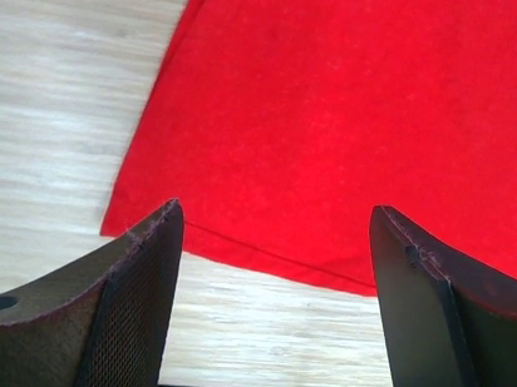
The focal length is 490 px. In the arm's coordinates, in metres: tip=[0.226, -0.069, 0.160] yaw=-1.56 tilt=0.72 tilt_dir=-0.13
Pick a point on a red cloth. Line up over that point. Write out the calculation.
Red cloth: at (444, 38)
Spot straight below the gripper: (252, 143)
Gap right in the image ≈ 0.116 m
Gap up in the image ≈ 0.063 m
Image right, in the arm's axes = (cos(yaw), sin(yaw)) = (cos(-1.56), sin(-1.56)) = (0.011, -1.000)
Image up, in the arm's axes = (-sin(yaw), cos(yaw)) = (1.000, 0.011)
Move = gap right * image right + gap up * image up = 0.116 * (0.011, -1.000) + 0.063 * (1.000, 0.011) = (0.064, -0.115) m
Goal = tip + move = (0.226, -0.069) + (0.064, -0.115) = (0.290, -0.184) m
Distance to move = sqrt(0.064^2 + (-0.115)^2) = 0.132 m
Lined up to begin with (within 0.02 m)? 0.132 >= 0.02, so no
